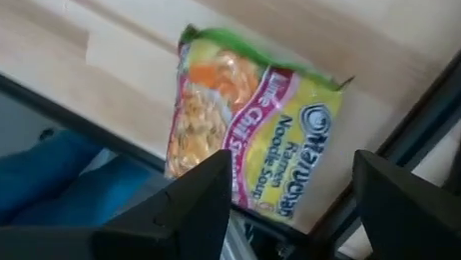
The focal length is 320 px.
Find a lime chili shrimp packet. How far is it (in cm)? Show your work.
Location: (258, 105)
Edge pixels: (177, 94), (322, 154)
Size in the image = √((322 − 177)² + (154 − 94)²) = 157 px
Actual size ≈ 10.1 cm
Depth = focal length × actual size ÷ size in the image = 320 × 10.1 ÷ 157 = 20.6 cm
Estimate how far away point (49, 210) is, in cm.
71.6
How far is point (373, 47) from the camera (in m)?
0.206
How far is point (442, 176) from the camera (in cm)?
22.5
